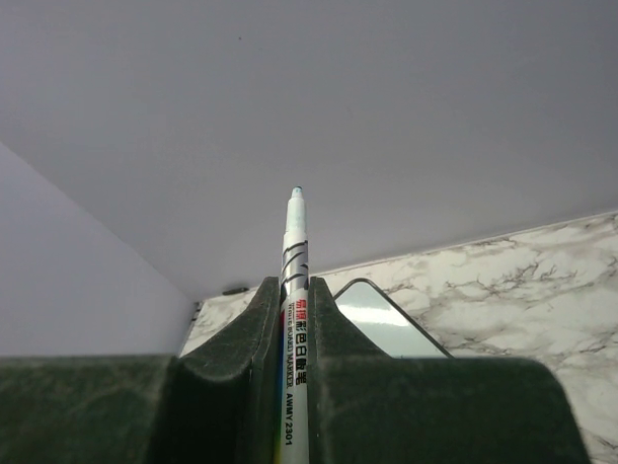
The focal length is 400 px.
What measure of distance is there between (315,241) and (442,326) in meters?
0.313

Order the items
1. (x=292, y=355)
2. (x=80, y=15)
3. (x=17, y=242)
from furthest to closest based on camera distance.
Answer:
(x=17, y=242)
(x=80, y=15)
(x=292, y=355)

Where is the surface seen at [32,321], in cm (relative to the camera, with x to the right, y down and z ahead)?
(-52.9, 17.2, 76.0)

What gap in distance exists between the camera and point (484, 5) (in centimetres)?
47.8

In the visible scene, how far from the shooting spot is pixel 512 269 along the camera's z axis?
653 millimetres

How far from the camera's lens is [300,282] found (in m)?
0.135

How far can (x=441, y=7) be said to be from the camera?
0.489 m

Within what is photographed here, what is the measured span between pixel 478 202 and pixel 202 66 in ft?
1.658

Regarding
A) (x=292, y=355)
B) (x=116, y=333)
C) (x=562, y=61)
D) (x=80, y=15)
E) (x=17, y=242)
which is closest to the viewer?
(x=292, y=355)

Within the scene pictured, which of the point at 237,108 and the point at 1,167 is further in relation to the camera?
the point at 1,167

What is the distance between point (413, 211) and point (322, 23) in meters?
0.357

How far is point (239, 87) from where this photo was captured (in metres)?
0.621

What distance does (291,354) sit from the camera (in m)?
0.110

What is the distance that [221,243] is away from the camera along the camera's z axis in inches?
35.82

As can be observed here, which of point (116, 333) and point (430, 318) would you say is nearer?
point (430, 318)

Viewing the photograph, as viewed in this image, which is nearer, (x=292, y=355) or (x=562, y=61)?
(x=292, y=355)

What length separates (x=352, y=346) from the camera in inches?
3.30

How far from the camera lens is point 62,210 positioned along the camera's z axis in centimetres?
86.4

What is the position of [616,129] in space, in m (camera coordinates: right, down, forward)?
(0.435, -0.145, 0.551)

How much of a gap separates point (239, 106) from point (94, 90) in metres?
0.257

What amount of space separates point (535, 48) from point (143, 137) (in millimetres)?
638

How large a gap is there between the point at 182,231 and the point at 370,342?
869 millimetres

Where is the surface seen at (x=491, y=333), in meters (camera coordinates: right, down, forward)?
(0.278, 0.155, 0.597)
